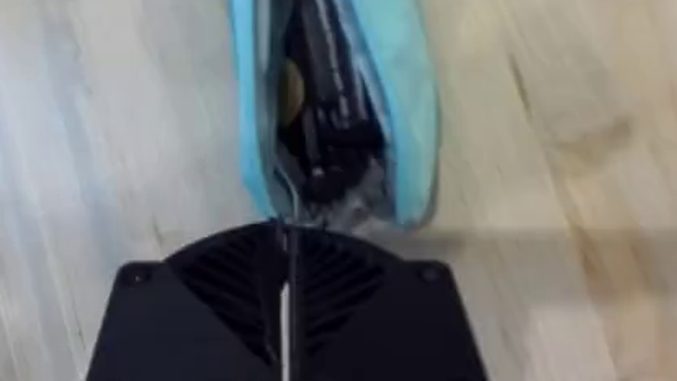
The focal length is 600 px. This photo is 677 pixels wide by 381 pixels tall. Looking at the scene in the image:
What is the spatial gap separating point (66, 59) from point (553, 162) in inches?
10.91

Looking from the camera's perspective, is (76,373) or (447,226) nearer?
(447,226)

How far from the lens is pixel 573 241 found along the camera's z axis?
310 millimetres

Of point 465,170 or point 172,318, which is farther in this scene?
point 465,170

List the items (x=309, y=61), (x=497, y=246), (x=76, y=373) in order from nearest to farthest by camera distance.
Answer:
(x=309, y=61), (x=497, y=246), (x=76, y=373)

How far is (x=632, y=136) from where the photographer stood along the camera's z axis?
1.012ft

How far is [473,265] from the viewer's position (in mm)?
315

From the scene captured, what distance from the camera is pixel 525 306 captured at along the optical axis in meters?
0.31

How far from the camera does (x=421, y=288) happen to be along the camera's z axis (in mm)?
166

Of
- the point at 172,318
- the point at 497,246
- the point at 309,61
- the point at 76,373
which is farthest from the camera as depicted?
the point at 76,373

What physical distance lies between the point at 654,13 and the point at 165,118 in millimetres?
258

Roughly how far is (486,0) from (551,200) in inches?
4.23

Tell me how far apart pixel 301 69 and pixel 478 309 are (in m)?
0.15

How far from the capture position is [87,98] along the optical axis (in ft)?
1.11

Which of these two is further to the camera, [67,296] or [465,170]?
[67,296]

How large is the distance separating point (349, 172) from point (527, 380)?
0.451ft

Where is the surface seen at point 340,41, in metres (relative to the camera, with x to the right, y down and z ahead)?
(0.001, -0.072, 0.290)

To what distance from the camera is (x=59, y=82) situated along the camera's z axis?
341 mm

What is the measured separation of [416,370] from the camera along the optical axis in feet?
0.45

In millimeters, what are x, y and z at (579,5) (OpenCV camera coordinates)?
(120, -93, 312)

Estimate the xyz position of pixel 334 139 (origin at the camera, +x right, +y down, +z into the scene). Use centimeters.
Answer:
(-0.2, -2.5, 29.6)

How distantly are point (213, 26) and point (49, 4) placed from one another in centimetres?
10.4

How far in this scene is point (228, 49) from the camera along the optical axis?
1.085ft
